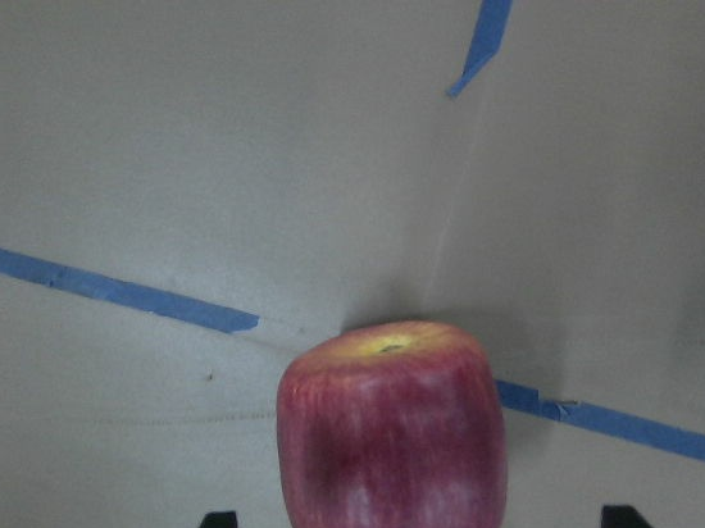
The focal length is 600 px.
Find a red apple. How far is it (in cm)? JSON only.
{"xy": [392, 435], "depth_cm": 16.1}
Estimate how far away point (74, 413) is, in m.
0.24
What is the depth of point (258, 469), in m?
0.24
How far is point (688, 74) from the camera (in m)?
0.20
